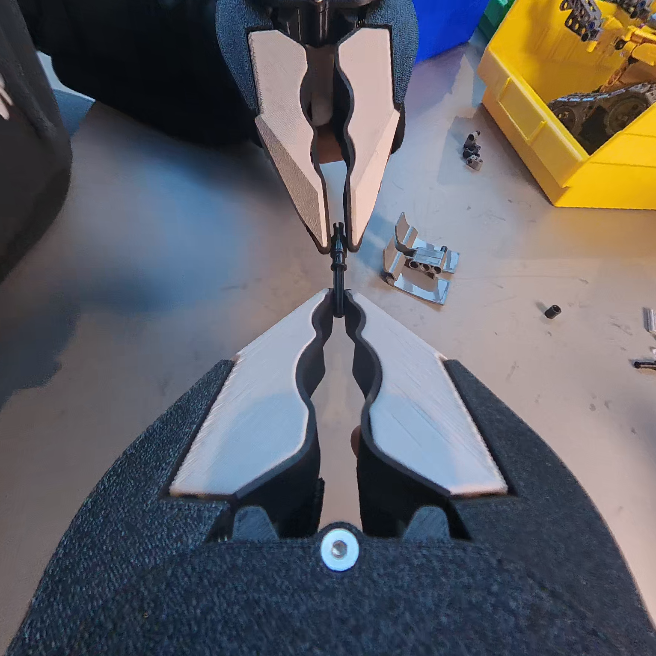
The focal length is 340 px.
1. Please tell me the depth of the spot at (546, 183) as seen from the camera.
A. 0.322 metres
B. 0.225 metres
A
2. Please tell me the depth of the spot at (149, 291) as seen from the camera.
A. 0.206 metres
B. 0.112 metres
A
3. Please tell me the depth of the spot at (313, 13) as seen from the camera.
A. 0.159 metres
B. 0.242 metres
A
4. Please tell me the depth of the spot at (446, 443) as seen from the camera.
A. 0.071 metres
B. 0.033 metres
A
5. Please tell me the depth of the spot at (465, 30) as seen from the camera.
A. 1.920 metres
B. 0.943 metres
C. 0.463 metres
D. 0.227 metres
C
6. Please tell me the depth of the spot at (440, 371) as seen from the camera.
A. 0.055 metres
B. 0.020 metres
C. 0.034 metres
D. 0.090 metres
D
